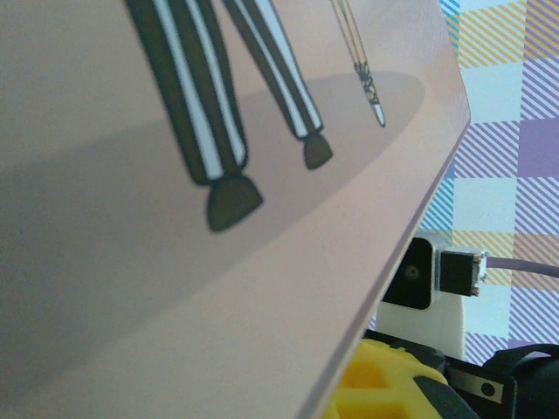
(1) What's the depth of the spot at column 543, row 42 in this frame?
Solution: 0.499 m
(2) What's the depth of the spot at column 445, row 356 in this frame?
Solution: 0.184 m
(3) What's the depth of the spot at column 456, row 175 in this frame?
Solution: 0.564 m
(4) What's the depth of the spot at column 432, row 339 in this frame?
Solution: 0.190 m
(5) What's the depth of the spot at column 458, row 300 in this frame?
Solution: 0.190 m
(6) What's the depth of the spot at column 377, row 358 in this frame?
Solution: 0.069 m
